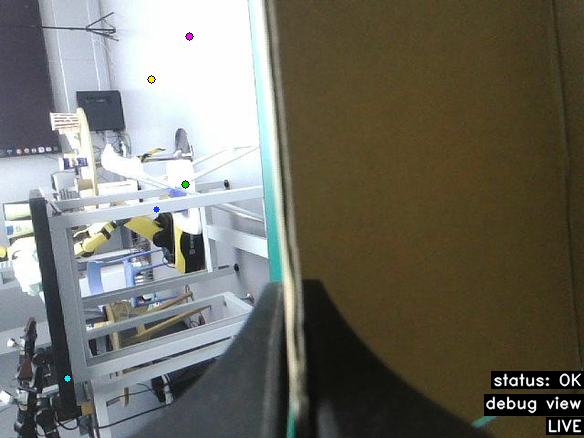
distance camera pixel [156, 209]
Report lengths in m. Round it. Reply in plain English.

Looks like 1.7 m.

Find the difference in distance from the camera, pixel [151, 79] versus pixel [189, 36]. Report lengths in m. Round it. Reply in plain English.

About 0.9 m further away.

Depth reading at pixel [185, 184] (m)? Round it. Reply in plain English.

The camera is 2.4 m from pixel [185, 184].

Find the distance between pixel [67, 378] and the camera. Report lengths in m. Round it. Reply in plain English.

Depth: 1.5 m.

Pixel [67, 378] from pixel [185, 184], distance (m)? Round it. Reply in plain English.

I get 1.2 m.

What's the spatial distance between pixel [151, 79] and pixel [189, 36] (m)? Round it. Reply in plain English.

1.1 m

